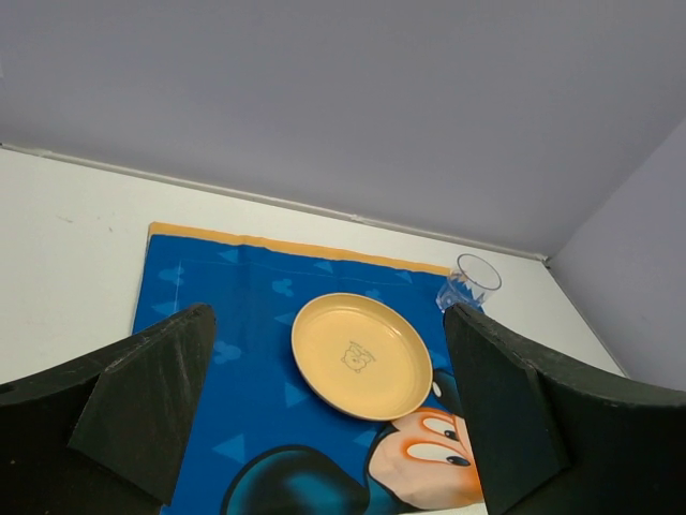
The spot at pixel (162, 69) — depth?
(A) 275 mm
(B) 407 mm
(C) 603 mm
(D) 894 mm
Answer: (C)
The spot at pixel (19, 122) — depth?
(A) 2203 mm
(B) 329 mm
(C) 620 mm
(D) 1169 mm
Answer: (C)
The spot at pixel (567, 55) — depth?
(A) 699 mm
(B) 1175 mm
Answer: (A)
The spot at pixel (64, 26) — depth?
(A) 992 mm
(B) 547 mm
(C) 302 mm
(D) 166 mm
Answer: (B)
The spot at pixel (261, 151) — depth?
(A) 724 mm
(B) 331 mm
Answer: (A)
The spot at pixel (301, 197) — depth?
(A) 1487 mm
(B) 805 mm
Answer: (B)
